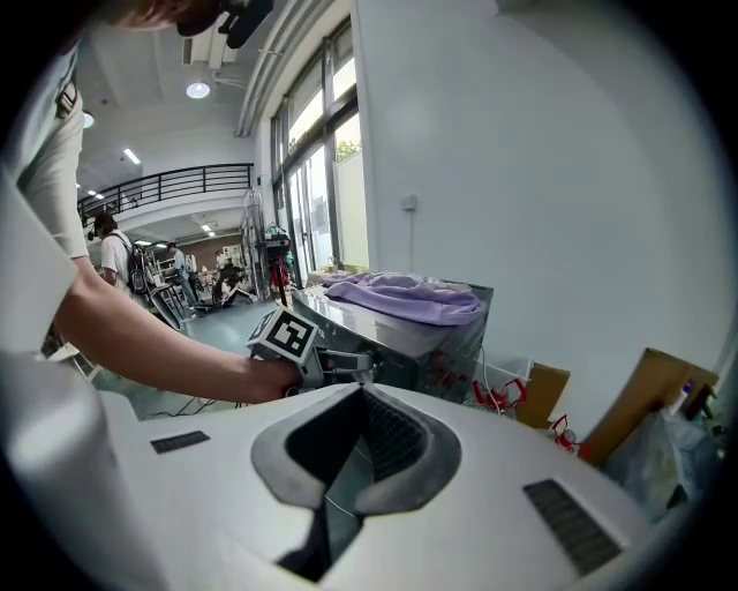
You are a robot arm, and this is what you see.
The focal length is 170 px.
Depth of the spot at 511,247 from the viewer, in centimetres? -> 62.9
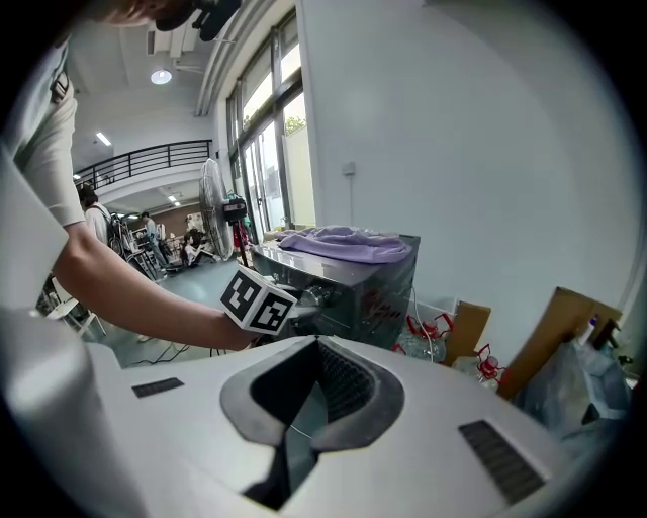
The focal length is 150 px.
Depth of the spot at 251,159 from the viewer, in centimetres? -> 252.9
